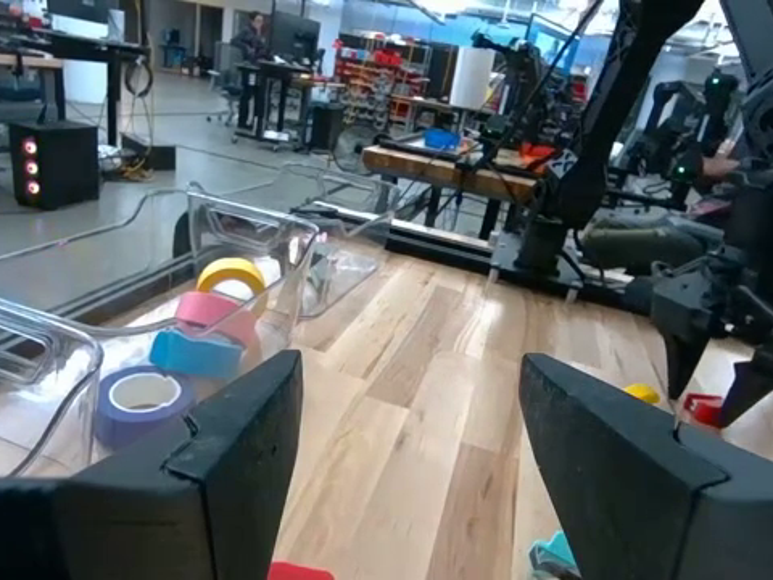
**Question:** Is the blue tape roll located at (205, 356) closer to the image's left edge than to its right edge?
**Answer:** yes

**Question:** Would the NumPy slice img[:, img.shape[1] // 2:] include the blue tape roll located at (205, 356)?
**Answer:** no

